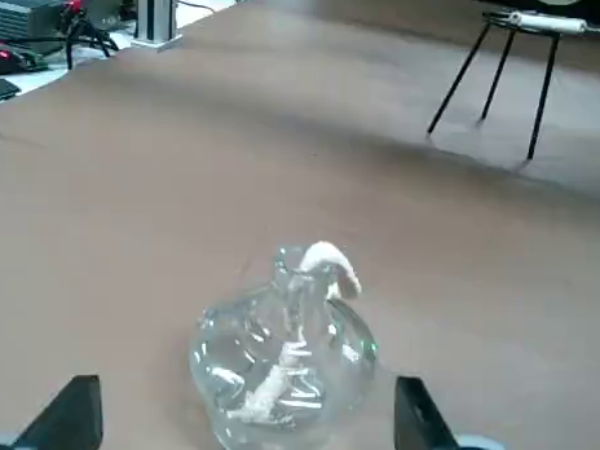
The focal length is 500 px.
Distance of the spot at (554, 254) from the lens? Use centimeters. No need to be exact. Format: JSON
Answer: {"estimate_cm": 39}
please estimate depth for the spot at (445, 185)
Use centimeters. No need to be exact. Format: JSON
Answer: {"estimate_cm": 46}
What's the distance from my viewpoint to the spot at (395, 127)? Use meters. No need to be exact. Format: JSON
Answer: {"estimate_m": 0.57}
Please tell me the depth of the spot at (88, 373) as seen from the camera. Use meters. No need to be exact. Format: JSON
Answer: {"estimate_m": 0.23}
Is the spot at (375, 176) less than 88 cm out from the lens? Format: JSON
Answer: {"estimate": true}
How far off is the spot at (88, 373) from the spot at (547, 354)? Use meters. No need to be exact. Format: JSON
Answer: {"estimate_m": 0.25}
